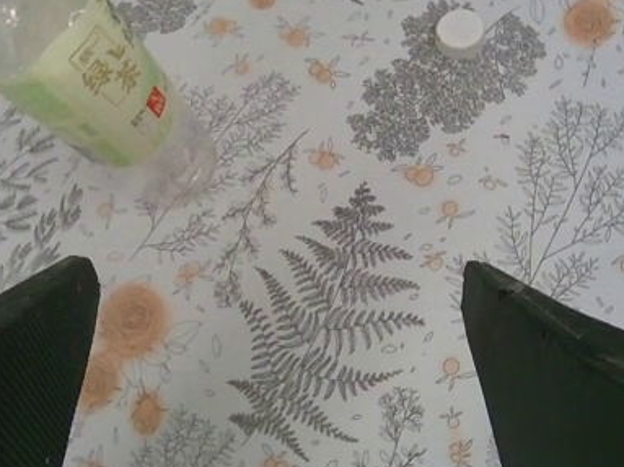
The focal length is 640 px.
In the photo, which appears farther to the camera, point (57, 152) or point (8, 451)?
point (57, 152)

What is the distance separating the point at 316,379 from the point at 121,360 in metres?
0.120

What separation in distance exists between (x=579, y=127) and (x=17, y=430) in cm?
35.2

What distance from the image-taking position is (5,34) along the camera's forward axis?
0.239 m

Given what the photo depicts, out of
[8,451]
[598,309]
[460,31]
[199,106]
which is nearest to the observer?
[8,451]

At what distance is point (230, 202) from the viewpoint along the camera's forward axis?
15.76 inches

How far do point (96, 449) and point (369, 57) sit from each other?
0.293 meters

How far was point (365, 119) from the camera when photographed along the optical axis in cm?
40.0

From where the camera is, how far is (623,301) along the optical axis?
34.3cm

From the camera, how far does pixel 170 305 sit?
0.387 metres

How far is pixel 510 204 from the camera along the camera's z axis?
0.368 meters

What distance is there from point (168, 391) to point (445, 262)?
0.575ft

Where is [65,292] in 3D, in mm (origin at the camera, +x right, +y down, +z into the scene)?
(-50, 12, 126)

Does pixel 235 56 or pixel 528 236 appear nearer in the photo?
pixel 528 236

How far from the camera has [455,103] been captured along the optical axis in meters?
0.393

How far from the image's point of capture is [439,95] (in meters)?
0.396

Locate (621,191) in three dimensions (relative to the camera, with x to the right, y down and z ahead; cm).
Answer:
(17.0, -2.4, 36.0)

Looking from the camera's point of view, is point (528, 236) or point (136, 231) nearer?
point (528, 236)

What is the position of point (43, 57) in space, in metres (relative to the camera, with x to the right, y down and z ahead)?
(-0.109, -0.071, 0.248)

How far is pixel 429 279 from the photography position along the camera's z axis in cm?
36.4

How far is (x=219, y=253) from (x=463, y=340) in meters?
0.151

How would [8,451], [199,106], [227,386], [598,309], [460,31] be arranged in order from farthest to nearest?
[199,106] > [460,31] > [227,386] > [598,309] > [8,451]

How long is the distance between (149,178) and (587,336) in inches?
11.82
